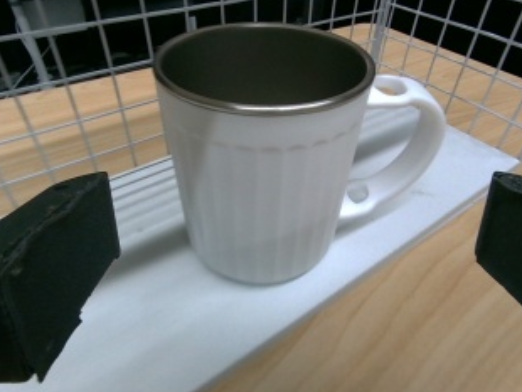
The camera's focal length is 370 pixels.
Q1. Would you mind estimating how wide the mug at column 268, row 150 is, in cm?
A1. About 12 centimeters, judging by the image.

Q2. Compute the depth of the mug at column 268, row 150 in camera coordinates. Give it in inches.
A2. About 5 inches from the camera.

